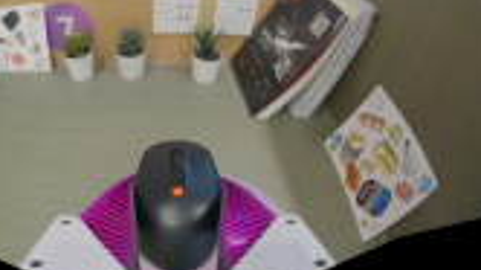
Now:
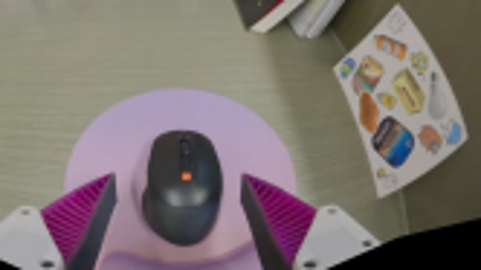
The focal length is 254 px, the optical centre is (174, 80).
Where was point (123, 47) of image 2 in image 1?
[151, 138]
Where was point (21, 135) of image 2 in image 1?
[70, 211]
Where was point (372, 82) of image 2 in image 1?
[356, 153]
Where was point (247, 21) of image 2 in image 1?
[252, 109]
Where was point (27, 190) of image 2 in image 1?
hidden
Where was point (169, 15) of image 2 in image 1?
[187, 107]
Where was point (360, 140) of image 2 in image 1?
[346, 199]
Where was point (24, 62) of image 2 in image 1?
[63, 146]
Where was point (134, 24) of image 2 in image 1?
[158, 115]
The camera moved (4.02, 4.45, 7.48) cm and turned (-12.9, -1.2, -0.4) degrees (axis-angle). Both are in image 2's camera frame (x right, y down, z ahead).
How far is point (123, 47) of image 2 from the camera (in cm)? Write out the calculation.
Same point in image 1: (151, 138)
Lens distortion: small
Without the rotation = (151, 138) rotated by (12.9, 1.2, 0.4) degrees = (157, 80)
Parallax in x = 157 - 123 = 34 px
Pixels from centre = 157 - 174 = -17 px
Depth = (focal length · move right - pixels from centre · move ahead) / parallax = (254 · 4.02 - (-17) · 7.48) / 34 = (1021.08 - (-127.16)) / 34 = 1148.24 / 34 = 33.8 cm
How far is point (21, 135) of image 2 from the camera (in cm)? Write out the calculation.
Same point in image 1: (70, 211)
Lens distortion: too large to triangulate
Depth ≈ 24.8 cm
